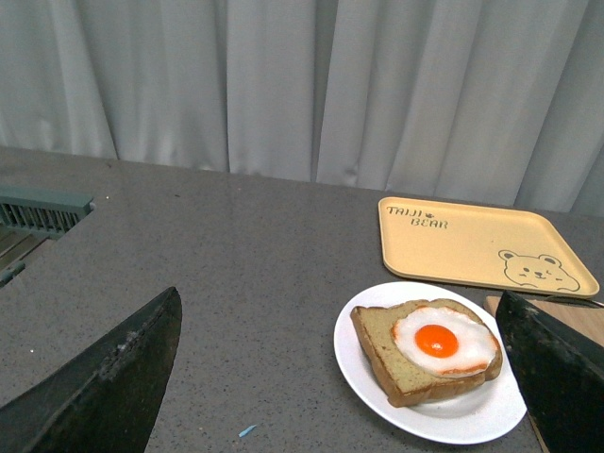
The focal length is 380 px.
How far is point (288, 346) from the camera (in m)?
0.42
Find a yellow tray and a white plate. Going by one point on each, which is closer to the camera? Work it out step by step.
Yellow tray: at (477, 245), depth: about 62.2 cm
White plate: at (478, 415), depth: about 34.5 cm
Depths: 34.5 < 62.2
Closer: white plate
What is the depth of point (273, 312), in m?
0.47
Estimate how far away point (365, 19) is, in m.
0.60
